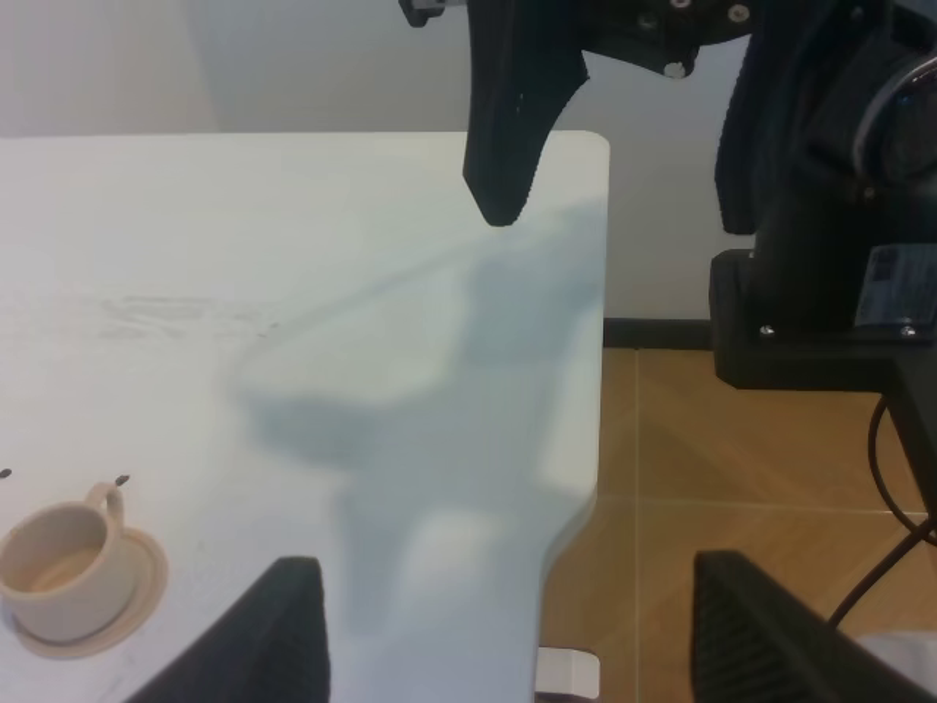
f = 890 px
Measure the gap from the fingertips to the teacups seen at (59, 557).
Close to 0.334 meters.

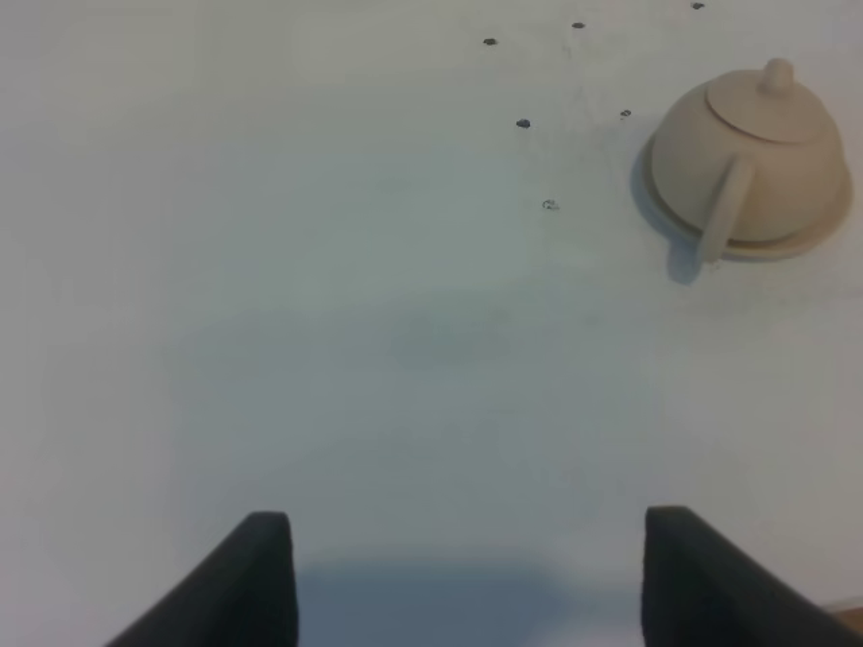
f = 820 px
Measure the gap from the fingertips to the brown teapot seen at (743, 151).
Close to 0.285 meters.

